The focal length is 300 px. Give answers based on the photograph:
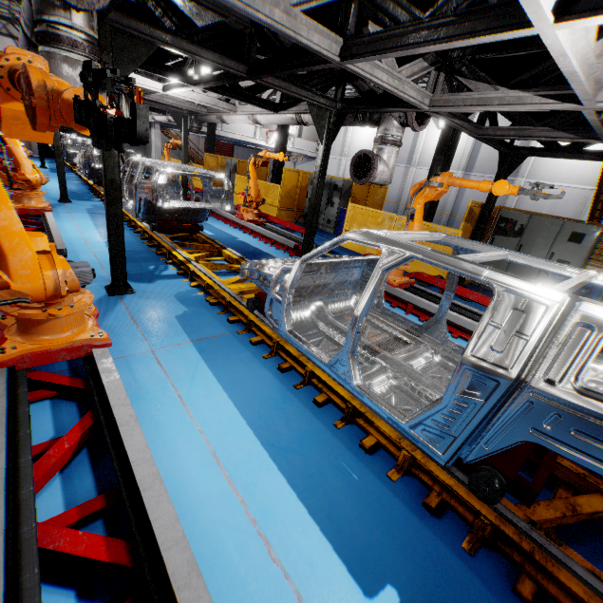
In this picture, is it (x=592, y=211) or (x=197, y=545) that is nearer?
(x=197, y=545)

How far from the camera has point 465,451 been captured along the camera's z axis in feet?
6.79

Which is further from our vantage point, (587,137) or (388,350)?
(587,137)

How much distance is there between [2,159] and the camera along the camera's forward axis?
502 inches

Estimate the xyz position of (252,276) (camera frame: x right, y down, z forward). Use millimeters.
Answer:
(-641, -321, 3944)

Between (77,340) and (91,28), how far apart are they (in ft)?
9.88

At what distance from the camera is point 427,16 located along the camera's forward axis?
104 inches

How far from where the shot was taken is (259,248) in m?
8.76

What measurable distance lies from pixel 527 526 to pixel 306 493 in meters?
1.54

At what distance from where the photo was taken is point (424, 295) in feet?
20.6

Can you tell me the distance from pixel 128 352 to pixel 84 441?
132cm

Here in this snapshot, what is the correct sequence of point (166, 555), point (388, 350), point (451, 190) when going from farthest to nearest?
point (451, 190) > point (388, 350) > point (166, 555)

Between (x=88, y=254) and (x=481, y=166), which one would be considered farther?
(x=481, y=166)

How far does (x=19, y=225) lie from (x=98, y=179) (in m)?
13.7

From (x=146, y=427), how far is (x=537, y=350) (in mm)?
2938

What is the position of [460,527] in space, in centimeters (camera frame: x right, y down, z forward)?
(119, 169, 228)

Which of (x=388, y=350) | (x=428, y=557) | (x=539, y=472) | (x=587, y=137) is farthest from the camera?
(x=587, y=137)

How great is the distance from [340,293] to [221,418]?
8.08 feet

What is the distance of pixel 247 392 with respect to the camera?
10.6ft

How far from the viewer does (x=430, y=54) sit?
421 cm

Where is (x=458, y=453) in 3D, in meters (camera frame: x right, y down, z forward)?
(1.09, 1.06, 2.11)

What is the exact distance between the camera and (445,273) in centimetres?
827

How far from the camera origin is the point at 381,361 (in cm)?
341
